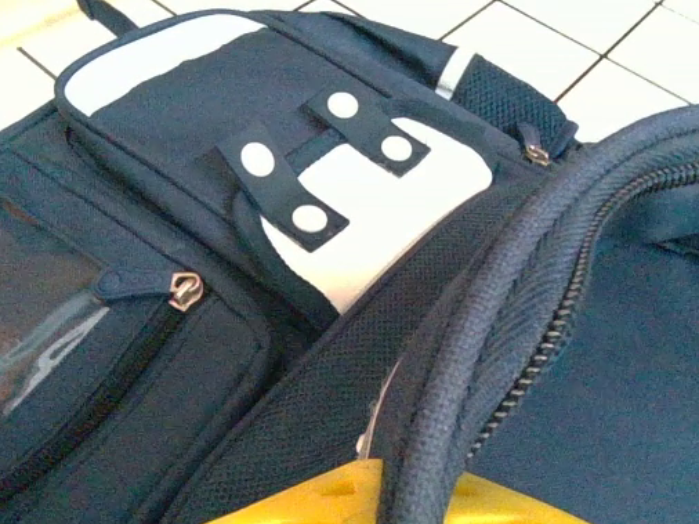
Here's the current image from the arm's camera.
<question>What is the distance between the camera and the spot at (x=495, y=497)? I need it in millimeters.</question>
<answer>~74 mm</answer>
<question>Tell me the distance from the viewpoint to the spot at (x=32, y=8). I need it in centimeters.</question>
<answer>~41.5 cm</answer>
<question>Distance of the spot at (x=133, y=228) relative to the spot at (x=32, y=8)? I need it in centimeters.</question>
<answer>~29.7 cm</answer>
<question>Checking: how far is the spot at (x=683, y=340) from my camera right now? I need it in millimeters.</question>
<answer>~183 mm</answer>
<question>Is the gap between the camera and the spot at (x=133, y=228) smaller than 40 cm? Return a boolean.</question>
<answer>true</answer>
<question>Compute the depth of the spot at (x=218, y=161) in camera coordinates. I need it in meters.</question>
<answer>~0.241 m</answer>
